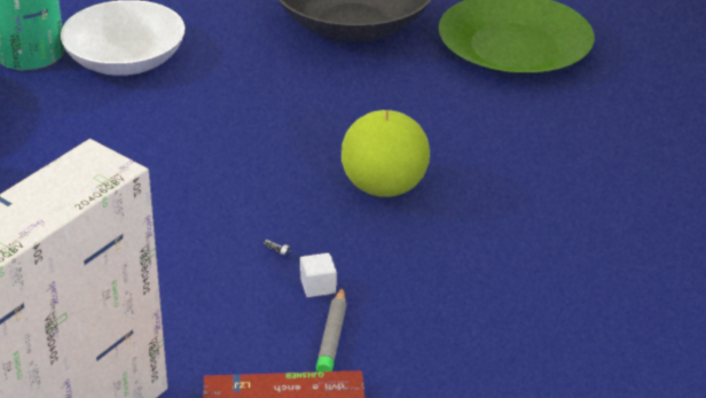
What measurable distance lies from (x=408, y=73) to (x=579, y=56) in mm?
180

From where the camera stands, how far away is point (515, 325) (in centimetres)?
110.7

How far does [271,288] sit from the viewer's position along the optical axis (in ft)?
3.724

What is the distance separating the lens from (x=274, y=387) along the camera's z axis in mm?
1028

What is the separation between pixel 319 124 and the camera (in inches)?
52.37

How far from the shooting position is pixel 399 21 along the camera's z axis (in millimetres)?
1402

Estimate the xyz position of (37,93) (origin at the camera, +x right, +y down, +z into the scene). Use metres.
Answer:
(-0.326, -0.109, 1.364)

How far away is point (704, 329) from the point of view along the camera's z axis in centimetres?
110.8

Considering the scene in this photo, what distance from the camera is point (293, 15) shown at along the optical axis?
4.646 ft

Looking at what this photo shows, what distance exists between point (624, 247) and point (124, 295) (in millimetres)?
473

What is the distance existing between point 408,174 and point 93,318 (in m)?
0.375

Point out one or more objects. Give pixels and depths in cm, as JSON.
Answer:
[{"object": "cube", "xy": [318, 274], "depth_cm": 111.4}]

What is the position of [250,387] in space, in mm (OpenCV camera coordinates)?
(-79, 145, 1027)

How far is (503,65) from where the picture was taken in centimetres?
141.6
